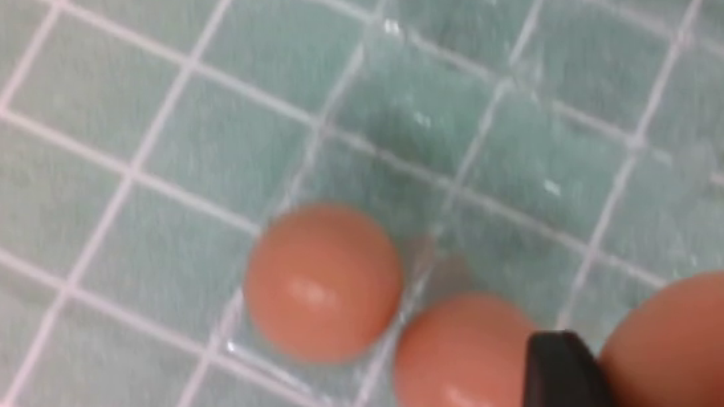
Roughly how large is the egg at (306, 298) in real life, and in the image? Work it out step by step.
Physical span ≈ 4.2 cm
Edge pixels: (267, 338), (379, 227)
Span in the image = √((379 − 267)² + (338 − 227)²) = 158 px
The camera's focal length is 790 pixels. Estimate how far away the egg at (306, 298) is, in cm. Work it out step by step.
Distance from the camera = focal length × physical span ÷ span in the image = 790 × 4.2 ÷ 158 = 21.0 cm
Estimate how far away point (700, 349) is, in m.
0.110
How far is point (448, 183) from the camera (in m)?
0.263
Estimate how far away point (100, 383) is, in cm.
24.2
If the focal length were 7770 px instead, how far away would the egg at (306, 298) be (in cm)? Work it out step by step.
Distance from the camera = focal length × physical span ÷ span in the image = 7770 × 4.2 ÷ 158 = 206.5 cm
